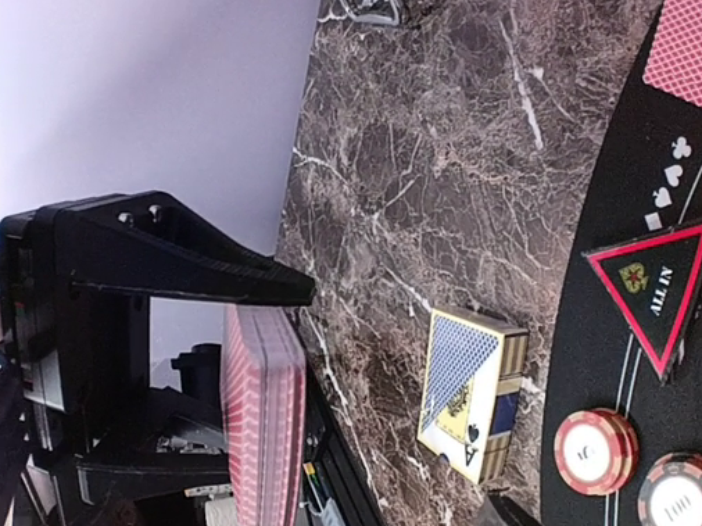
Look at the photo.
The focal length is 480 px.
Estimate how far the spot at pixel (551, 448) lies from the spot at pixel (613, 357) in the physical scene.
I'd say 0.06m.
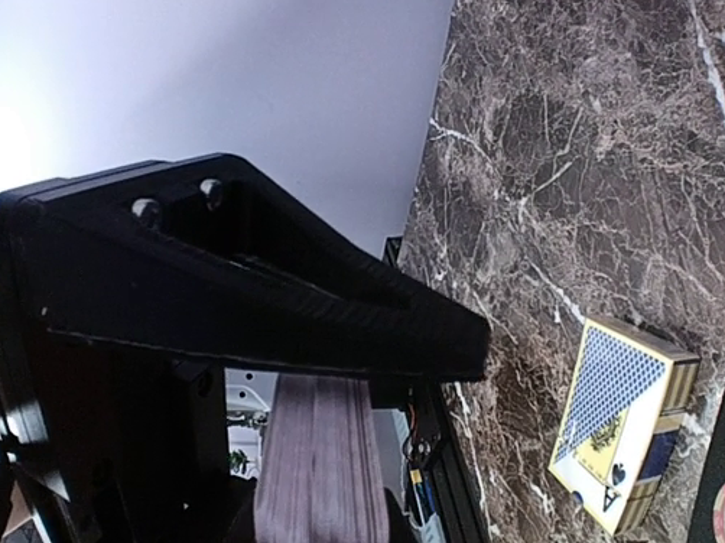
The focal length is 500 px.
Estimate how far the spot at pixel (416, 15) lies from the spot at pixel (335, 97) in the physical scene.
I'd say 0.13m.
